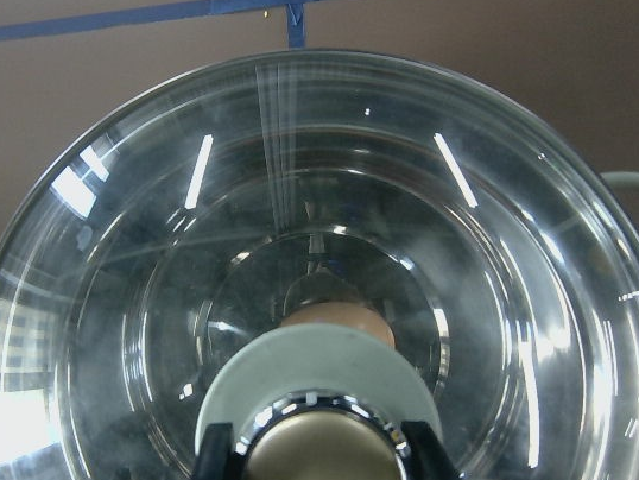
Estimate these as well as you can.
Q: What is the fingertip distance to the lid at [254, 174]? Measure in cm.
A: 13.0 centimetres
